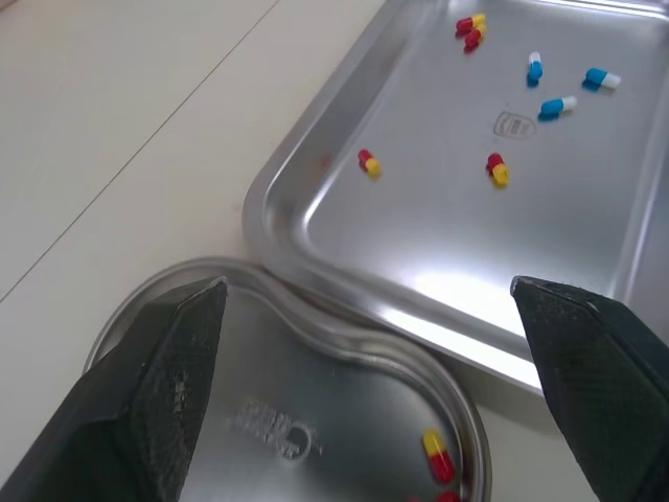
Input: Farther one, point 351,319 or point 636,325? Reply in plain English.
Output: The farther one is point 351,319.
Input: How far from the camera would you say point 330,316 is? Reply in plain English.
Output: Its depth is about 19.2 cm.
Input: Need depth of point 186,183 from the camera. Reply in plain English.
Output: That's 27.8 cm.
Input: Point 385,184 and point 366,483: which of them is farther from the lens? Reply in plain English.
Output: I'd go with point 385,184.
